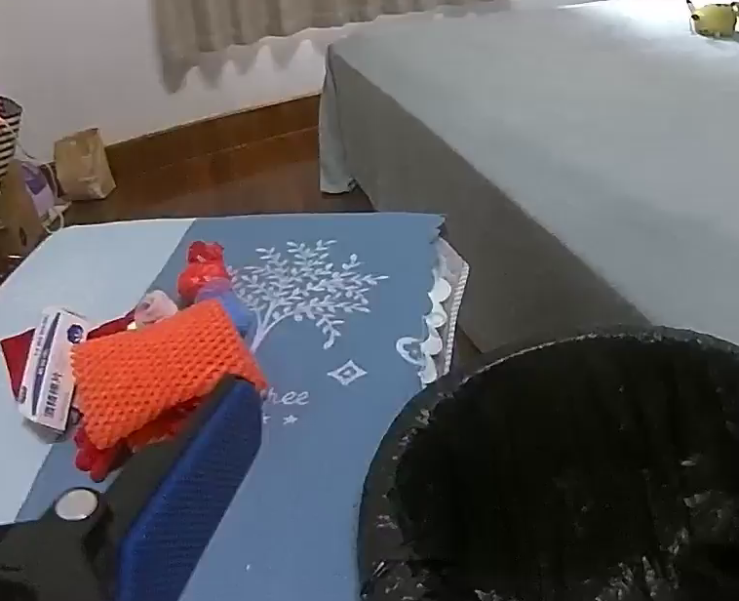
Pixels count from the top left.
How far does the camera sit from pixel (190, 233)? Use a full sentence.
Pixel (190, 233) has a depth from the camera of 75 cm.

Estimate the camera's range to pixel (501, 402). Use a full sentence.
The distance between the lens and pixel (501, 402) is 46 cm.

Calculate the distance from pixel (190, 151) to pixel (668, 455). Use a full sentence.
distance from pixel (190, 151) to pixel (668, 455) is roughly 231 cm

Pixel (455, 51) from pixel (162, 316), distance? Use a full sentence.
Going straight from pixel (455, 51) to pixel (162, 316) covers 127 cm.

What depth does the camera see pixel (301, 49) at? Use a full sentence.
The distance from the camera to pixel (301, 49) is 230 cm.

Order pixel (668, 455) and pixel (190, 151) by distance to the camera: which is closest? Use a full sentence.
Measured from the camera, the closer of pixel (668, 455) and pixel (190, 151) is pixel (668, 455).

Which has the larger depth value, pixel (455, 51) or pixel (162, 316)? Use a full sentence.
When pixel (455, 51) and pixel (162, 316) are compared by camera distance, the farther is pixel (455, 51).

